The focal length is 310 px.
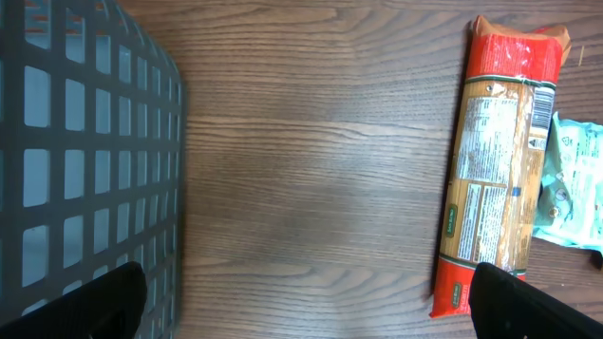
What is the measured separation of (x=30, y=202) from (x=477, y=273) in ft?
0.58

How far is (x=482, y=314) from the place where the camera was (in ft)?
0.27

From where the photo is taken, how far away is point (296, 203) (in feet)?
1.13

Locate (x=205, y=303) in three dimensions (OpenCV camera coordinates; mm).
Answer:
(-112, 157, 359)

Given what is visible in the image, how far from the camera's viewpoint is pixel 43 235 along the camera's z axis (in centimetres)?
14.4

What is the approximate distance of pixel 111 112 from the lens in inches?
7.72

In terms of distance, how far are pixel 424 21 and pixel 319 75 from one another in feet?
0.41

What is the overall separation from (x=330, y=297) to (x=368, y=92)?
23.1 centimetres

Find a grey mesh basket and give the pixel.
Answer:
[84,141]

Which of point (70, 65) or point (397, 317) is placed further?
point (397, 317)

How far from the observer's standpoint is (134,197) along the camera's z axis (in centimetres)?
23.1

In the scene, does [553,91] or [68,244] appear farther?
[553,91]

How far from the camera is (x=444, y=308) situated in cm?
30.7

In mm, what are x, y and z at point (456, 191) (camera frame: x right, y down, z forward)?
(156, 22, 309)

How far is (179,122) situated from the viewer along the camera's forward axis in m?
0.33

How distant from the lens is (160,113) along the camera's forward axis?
0.909ft

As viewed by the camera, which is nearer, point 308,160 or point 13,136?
point 13,136

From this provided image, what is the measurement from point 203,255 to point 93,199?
0.20 metres
